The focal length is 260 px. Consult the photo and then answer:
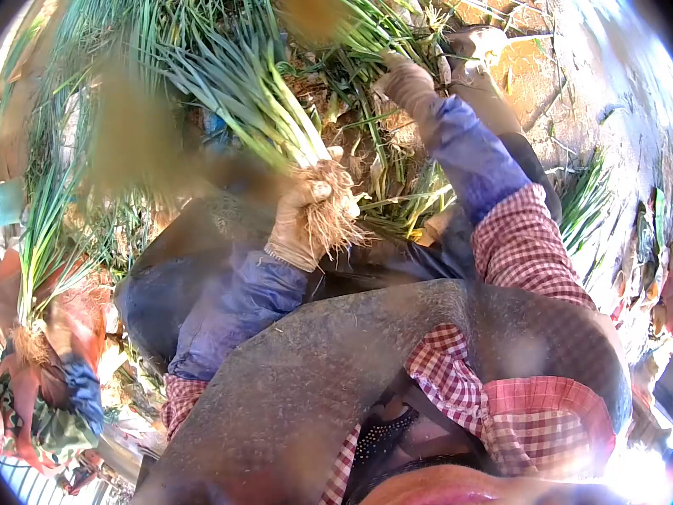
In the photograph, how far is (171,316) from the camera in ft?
0.960

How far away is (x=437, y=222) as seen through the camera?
18.22 inches

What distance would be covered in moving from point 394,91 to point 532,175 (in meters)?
0.346

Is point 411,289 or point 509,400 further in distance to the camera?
point 411,289

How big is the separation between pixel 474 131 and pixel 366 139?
12.95 inches

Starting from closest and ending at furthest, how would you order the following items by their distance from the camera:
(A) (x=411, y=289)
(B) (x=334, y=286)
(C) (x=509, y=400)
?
(C) (x=509, y=400) < (A) (x=411, y=289) < (B) (x=334, y=286)

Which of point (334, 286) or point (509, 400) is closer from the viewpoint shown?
point (509, 400)

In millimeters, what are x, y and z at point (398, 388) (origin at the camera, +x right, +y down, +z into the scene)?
(47, 101, 170)

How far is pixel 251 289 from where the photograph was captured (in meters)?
0.285

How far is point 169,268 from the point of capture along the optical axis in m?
0.318

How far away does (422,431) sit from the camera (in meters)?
0.143

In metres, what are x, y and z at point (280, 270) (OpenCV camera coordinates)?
(-0.066, 0.022, 0.299)

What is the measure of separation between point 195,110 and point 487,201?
0.669m

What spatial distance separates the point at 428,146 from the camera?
0.345 meters

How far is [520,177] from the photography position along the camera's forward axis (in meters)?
0.266

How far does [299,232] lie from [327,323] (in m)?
0.116

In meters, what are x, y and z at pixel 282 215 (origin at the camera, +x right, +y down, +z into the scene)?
(-0.061, -0.043, 0.290)

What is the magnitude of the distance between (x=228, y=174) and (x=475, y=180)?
54.7 cm

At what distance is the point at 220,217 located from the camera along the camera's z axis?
63.1 centimetres

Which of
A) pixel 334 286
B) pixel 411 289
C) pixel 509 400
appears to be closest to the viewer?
pixel 509 400

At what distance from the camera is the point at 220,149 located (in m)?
0.564

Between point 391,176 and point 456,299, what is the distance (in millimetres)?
491
